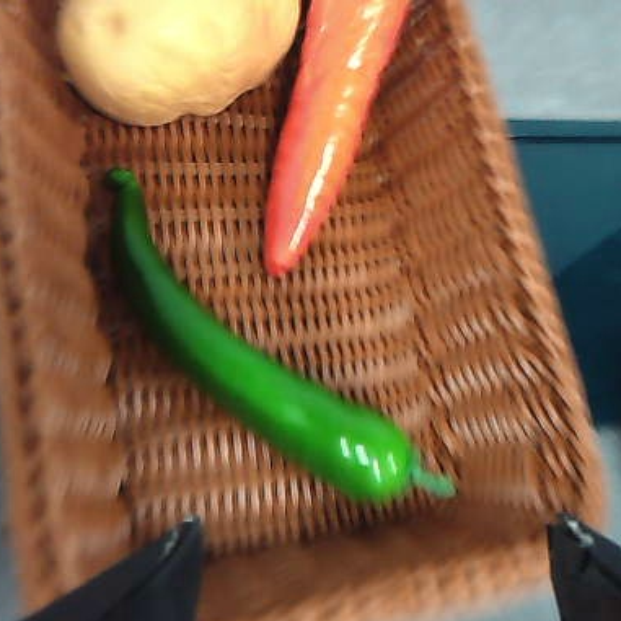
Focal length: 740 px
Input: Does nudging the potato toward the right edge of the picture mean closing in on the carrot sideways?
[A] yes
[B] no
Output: A
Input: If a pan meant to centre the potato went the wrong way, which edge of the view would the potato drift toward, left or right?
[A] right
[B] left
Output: B
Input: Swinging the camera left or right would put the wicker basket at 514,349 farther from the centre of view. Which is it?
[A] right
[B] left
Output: B
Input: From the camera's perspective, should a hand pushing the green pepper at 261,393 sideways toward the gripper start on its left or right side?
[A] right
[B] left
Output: B
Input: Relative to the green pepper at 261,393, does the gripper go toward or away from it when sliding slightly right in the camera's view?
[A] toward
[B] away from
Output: B
